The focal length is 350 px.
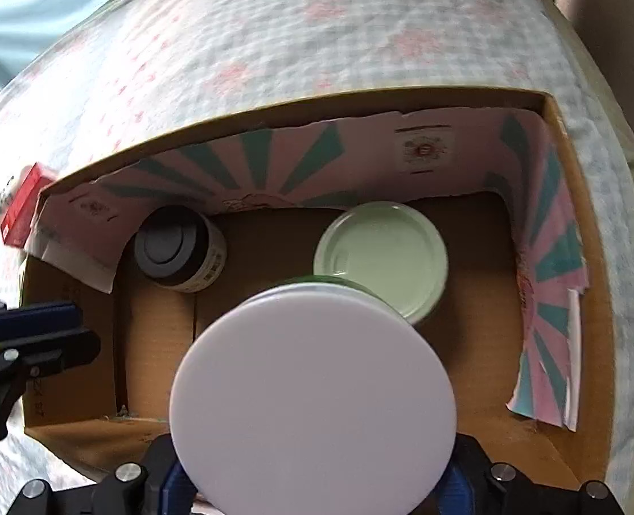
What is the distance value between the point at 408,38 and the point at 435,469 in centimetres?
32.3

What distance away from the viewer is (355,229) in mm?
184

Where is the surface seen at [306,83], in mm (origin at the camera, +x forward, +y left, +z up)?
(274, 8, 151)

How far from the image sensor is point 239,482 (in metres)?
0.07

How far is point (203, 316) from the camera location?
0.24 metres

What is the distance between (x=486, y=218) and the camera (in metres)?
0.20

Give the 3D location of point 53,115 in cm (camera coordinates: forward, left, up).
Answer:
(39.9, 40.3, 24.3)

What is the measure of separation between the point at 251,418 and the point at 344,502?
3.2 centimetres

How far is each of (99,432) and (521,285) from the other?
0.922ft

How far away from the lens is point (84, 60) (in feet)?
1.38

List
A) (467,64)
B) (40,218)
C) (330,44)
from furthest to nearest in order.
(330,44) → (467,64) → (40,218)

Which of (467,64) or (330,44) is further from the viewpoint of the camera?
(330,44)

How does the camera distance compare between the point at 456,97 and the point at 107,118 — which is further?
the point at 107,118

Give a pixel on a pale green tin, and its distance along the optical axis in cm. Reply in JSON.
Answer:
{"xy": [383, 260], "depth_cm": 17.5}

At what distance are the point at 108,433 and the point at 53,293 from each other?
4.23 inches

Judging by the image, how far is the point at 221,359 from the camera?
0.07 metres

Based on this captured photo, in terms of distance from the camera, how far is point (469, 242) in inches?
7.98

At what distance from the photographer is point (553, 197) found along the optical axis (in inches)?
5.02

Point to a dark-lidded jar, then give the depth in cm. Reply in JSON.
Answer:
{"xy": [178, 255], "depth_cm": 20.6}
